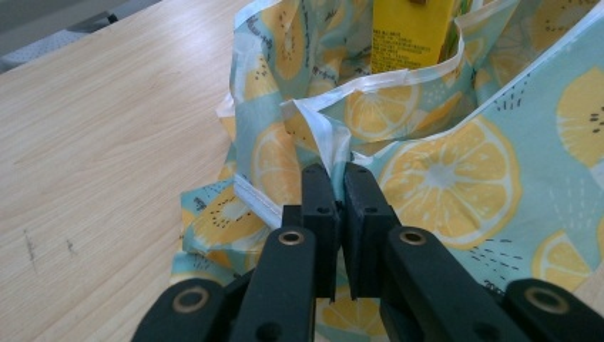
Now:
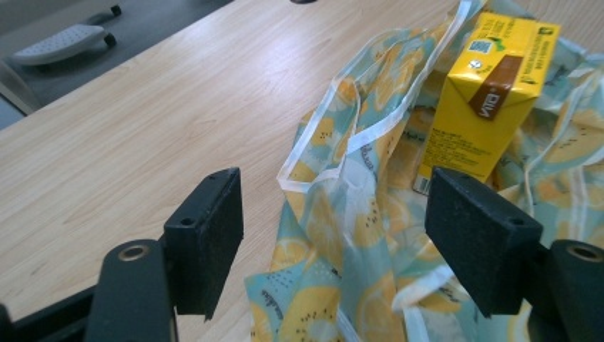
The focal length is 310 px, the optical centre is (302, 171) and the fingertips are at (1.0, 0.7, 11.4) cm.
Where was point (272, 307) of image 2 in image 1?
[201, 209]
